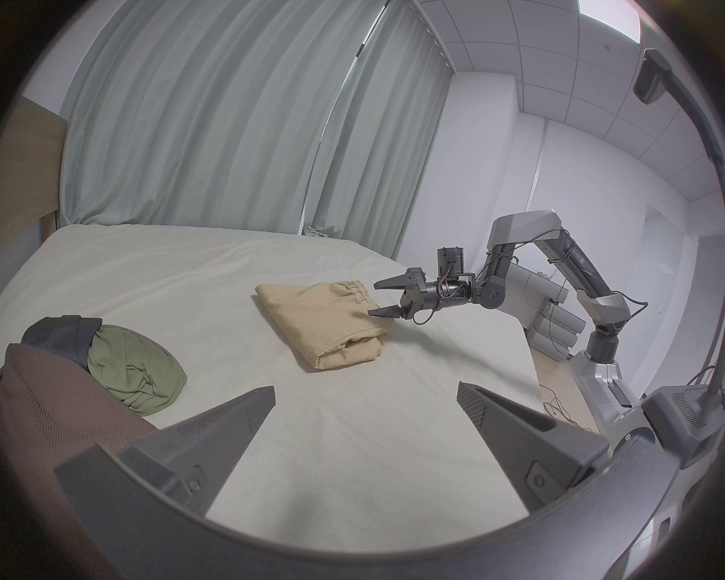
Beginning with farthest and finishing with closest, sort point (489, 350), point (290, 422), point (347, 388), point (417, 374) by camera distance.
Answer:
point (489, 350) → point (417, 374) → point (347, 388) → point (290, 422)

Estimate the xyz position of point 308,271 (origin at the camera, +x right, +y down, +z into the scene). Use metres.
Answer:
(-0.183, -0.063, 0.652)

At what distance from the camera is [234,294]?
1.251 feet

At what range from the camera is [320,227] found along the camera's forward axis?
57.13 inches

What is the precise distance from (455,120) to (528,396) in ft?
8.82

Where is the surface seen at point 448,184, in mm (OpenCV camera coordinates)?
(958, -1174, 1914)

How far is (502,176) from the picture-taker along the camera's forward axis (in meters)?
1.90

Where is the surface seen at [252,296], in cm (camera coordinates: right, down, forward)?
(-24.1, 1.5, 39.9)

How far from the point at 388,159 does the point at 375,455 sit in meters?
2.00

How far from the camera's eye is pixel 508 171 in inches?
77.71

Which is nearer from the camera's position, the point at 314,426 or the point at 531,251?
the point at 314,426

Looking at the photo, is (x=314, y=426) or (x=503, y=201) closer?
(x=314, y=426)

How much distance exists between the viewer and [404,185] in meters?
1.92

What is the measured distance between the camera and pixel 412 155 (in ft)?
5.82

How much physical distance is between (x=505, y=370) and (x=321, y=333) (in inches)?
18.74

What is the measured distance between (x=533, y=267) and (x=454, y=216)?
4.172 feet

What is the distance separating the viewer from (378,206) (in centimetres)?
178.2

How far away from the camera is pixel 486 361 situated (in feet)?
1.44

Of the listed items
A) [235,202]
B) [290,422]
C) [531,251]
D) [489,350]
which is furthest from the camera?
[531,251]

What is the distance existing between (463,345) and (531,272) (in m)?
2.14

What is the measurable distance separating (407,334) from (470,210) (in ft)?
6.61

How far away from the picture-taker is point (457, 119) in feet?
5.49
